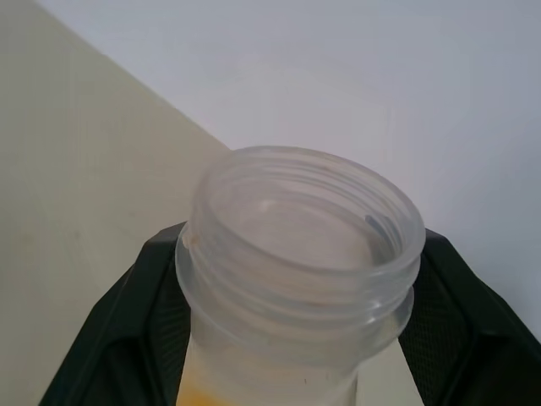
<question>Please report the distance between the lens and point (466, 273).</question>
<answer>2.6 inches</answer>
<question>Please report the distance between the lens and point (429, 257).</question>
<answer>2.8 inches</answer>
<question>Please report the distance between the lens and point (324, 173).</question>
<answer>3.2 inches</answer>
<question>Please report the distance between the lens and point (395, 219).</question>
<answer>3.1 inches</answer>
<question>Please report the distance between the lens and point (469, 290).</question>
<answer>2.5 inches</answer>
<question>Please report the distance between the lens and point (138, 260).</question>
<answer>2.7 inches</answer>
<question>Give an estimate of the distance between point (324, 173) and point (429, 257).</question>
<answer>1.2 inches</answer>
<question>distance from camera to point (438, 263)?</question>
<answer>2.7 inches</answer>
